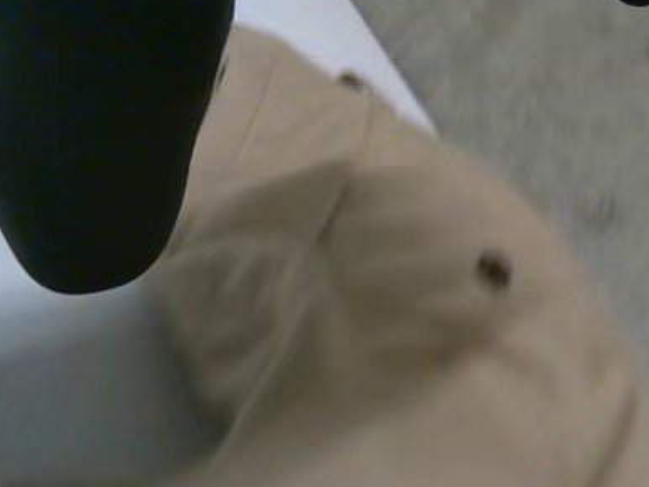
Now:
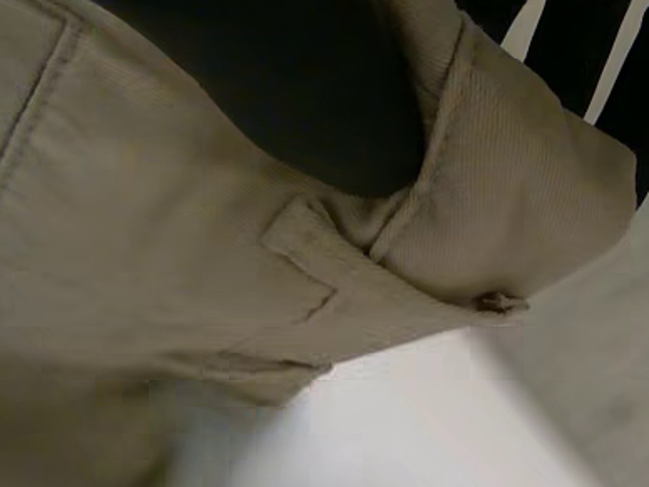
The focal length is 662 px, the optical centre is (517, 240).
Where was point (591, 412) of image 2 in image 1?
[567, 210]
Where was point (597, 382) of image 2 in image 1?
[581, 172]
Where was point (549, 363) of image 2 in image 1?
[520, 144]
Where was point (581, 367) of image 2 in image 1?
[561, 151]
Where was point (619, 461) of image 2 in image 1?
[595, 273]
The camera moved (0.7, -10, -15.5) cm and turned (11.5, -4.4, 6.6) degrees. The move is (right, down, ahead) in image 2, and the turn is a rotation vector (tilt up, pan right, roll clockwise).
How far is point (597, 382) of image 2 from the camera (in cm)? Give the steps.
In image 1: (581, 172)
Lens distortion: small
Corrected for the turn = (581, 172) rotated by (-11.5, 4.4, -6.6) degrees = (632, 295)
Disparity in y = 295 − 382 = -87 px
Pixels from centre = 295 − 240 = 55 px
Depth = (focal length × move down − pixels from centre × move ahead) / disparity = (662 × (-10) − 55 × (-15.5)) / (-87) = (-6620 − (-852.5)) / (-87) = -5767.5 / (-87) = 66.3 cm
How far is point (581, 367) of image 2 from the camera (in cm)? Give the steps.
In image 1: (561, 151)
Lens distortion: small
Corrected for the turn = (561, 151) rotated by (-11.5, 4.4, -6.6) degrees = (609, 277)
Disparity in y = 277 − 367 = -90 px
Pixels from centre = 277 − 240 = 37 px
Depth = (focal length × move down − pixels from centre × move ahead) / disparity = (662 × (-10) − 37 × (-15.5)) / (-90) = (-6620 − (-573.5)) / (-90) = -6046.5 / (-90) = 67.2 cm
